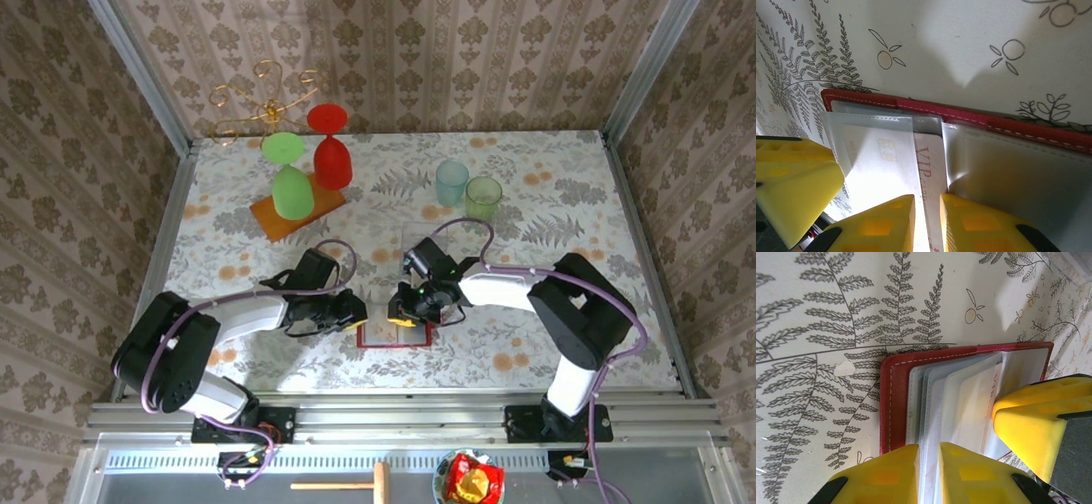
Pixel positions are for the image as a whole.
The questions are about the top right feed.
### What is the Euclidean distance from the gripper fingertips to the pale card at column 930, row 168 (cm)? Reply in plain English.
The straight-line distance between the gripper tips and the pale card at column 930, row 168 is 1.8 centimeters.

